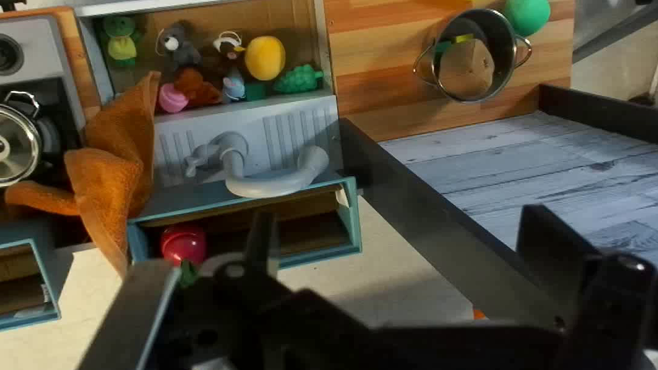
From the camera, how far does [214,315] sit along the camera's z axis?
102 mm

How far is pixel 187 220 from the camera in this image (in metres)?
0.506

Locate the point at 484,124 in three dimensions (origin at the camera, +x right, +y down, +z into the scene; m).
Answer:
(0.245, -0.096, 0.699)

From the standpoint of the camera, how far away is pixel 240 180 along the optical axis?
1.534 ft

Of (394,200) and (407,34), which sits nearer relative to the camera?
(394,200)

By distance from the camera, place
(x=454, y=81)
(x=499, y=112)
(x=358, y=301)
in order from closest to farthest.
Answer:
(x=454, y=81) → (x=499, y=112) → (x=358, y=301)

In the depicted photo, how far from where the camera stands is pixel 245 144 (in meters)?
0.619

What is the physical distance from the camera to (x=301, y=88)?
2.266 ft

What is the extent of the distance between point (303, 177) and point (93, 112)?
321 millimetres

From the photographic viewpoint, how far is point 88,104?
0.583 m

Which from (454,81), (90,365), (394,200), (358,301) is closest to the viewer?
(90,365)

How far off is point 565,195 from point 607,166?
0.101 metres

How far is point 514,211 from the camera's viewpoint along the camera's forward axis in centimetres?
41.9

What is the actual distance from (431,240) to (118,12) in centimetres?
48.9

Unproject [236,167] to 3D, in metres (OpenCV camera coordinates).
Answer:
(-0.105, -0.020, 0.507)

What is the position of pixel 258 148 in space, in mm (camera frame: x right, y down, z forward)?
(-102, -53, 644)

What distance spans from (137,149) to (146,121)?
0.041m

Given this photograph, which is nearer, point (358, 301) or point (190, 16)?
point (190, 16)

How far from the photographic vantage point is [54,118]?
565 millimetres

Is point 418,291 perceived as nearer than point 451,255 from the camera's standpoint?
No

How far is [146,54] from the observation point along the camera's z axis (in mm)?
641

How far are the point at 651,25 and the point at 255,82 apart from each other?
4.380 ft

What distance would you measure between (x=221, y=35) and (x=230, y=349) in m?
0.621
